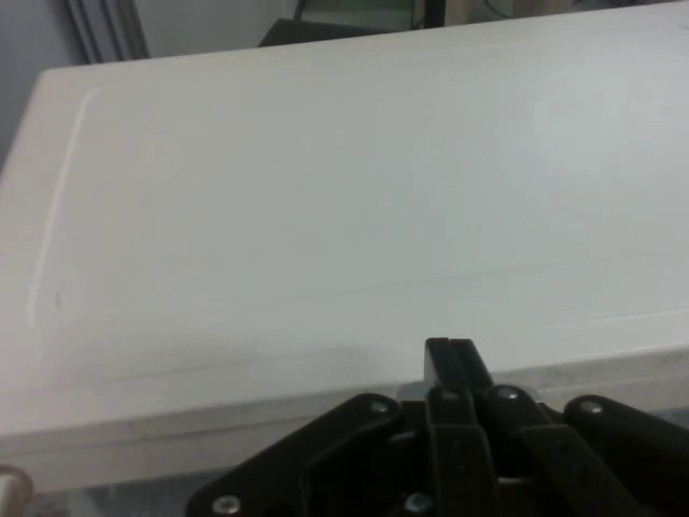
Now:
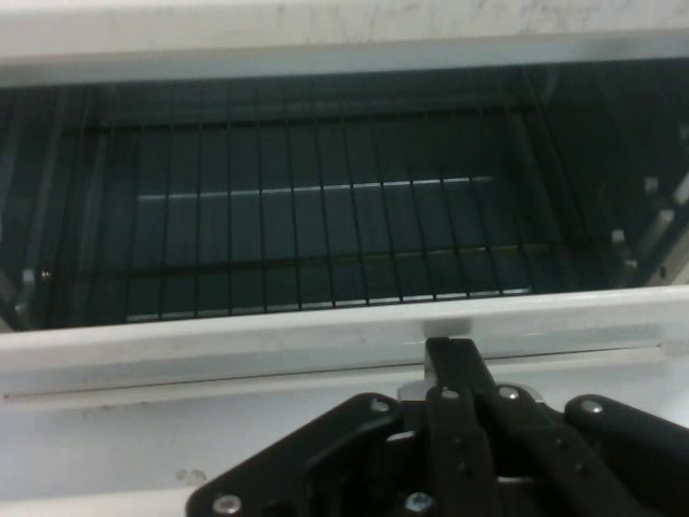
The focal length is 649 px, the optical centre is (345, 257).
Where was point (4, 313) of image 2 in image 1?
out of view
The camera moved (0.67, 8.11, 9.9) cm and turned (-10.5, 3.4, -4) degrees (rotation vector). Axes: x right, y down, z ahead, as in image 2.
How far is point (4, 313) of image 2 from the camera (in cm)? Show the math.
In image 1: out of view, so can't triangulate
Depth by eye ~ 33.5 cm
